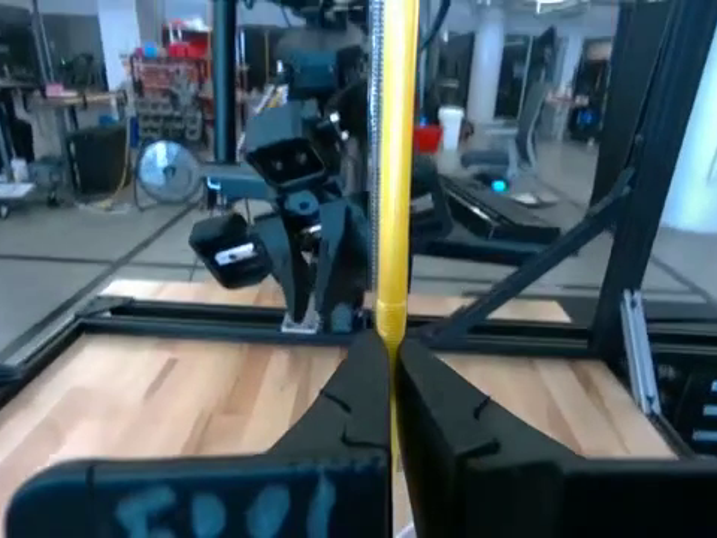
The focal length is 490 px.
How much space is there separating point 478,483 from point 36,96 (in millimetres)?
5099

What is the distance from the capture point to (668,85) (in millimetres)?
550

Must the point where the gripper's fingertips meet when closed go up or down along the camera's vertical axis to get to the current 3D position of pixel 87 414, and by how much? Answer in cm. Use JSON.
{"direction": "down", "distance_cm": 15.4}

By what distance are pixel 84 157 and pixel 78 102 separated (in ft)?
1.561

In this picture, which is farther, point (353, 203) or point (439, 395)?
point (353, 203)

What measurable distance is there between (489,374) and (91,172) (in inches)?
180.36

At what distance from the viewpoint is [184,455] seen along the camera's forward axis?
51.5 cm

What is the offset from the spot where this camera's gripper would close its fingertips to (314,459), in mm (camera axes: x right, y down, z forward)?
(-12, -6, -73)

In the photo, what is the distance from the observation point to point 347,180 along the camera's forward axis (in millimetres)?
379

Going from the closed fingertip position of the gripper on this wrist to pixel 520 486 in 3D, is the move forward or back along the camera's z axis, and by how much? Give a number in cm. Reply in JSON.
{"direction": "back", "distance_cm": 6.4}

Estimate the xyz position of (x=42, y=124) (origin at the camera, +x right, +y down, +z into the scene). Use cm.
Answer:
(-285.8, -130.2, 430.7)

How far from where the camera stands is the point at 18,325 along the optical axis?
96.89 inches

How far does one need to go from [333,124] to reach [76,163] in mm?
4646

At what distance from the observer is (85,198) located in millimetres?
4360

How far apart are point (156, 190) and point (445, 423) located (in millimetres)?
4675

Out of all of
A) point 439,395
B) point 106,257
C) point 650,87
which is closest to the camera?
point 439,395

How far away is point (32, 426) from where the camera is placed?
21.49 inches

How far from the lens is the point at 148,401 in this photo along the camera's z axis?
0.598 m

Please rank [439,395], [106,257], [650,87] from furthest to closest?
1. [106,257]
2. [650,87]
3. [439,395]

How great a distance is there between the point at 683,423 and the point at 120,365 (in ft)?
2.705

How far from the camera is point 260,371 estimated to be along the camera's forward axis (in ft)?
2.191

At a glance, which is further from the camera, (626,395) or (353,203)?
(626,395)

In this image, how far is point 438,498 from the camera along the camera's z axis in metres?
0.070

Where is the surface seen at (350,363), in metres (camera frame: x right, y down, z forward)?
(-0.002, 0.018, 0.089)

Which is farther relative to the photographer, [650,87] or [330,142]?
[650,87]

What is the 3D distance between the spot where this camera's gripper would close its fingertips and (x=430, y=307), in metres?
0.729

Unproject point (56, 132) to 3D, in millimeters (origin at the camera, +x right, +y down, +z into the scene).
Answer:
(-2762, -1247, 4352)
